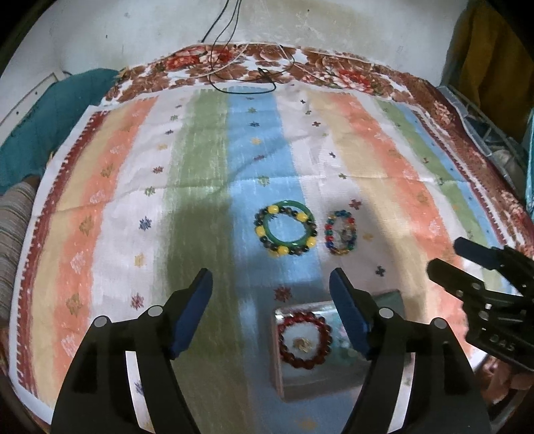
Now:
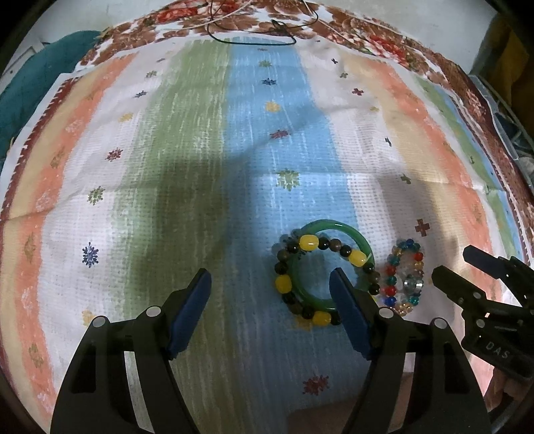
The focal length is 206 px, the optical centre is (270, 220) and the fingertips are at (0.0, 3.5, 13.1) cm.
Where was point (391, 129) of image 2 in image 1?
[338, 146]
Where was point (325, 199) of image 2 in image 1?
[285, 190]
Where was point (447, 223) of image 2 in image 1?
[381, 203]
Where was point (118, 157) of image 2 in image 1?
[161, 171]
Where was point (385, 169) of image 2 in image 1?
[328, 172]
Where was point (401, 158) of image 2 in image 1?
[343, 164]
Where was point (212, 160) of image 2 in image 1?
[221, 173]
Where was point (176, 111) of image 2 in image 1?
[196, 144]
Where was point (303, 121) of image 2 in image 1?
[274, 148]
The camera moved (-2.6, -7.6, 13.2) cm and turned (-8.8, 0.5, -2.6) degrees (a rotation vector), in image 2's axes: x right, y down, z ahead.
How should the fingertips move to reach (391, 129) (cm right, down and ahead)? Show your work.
Same point in image 1: (338, 146)
Lens distortion: too large to triangulate
Depth ~ 23.4 cm
Right of the camera ~ 17.2 cm
Down from the camera ~ -12.9 cm
From the fingertips = (right, down, depth) - fingertips = (17.2, -12.9, 23.4) - (0.0, 3.5, 13.1) = (17.2, -16.4, 10.3) cm
Between the fingers? no
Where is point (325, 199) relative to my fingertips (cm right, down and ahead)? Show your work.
Same point in image 1: (285, 190)
Lens distortion: small
Corrected for the turn = (285, 190) rotated by (8.8, -0.5, 2.6) degrees = (286, 157)
Parallax in y = 157 - 199 = -42 px
Pixels from centre = 157 - 220 = -63 px
Depth = (focal length * move down - pixels from centre * move ahead) / parallax = (206 * (-7.6) - (-63) * 13.2) / (-42) = (-1565.6 - (-831.6)) / (-42) = -734 / (-42) = 17.5 cm
Right of the camera ~ 4.9 cm
Down from the camera ~ -1.9 cm
From the fingertips = (right, down, depth) - fingertips = (4.9, -1.9, 17.5) - (0.0, 3.5, 13.1) = (4.9, -5.4, 4.4) cm
Between the fingers? no
